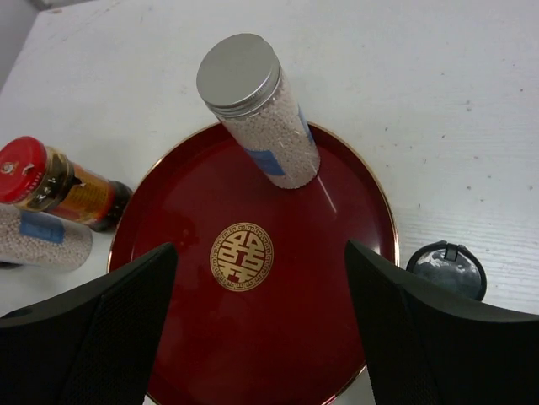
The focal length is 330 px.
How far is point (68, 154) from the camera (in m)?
0.486
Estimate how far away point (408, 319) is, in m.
0.079
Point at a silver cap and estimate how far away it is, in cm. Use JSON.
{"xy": [238, 76], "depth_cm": 21.5}
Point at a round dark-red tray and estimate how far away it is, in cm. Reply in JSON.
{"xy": [272, 337], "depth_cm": 30.4}
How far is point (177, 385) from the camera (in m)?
0.318
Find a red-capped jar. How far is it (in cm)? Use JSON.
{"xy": [40, 180], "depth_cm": 29.3}
